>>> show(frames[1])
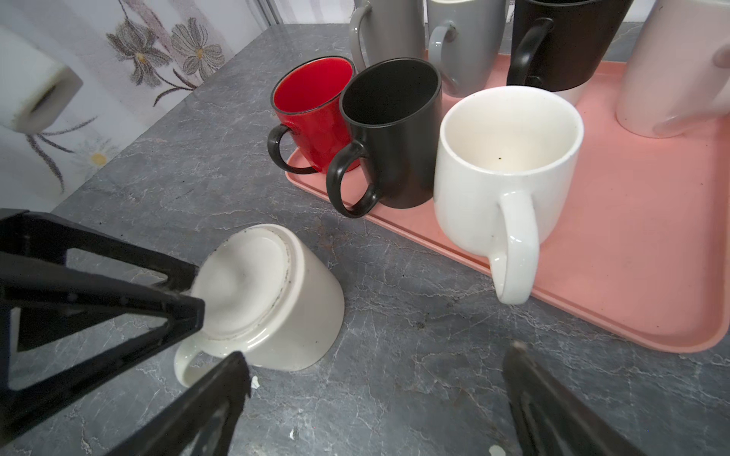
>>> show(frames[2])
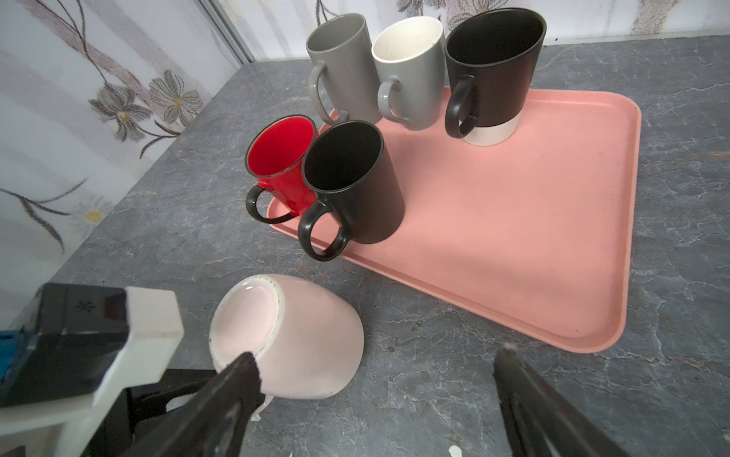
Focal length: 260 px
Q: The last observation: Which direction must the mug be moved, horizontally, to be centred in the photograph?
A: Left.
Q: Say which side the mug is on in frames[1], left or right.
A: Right.
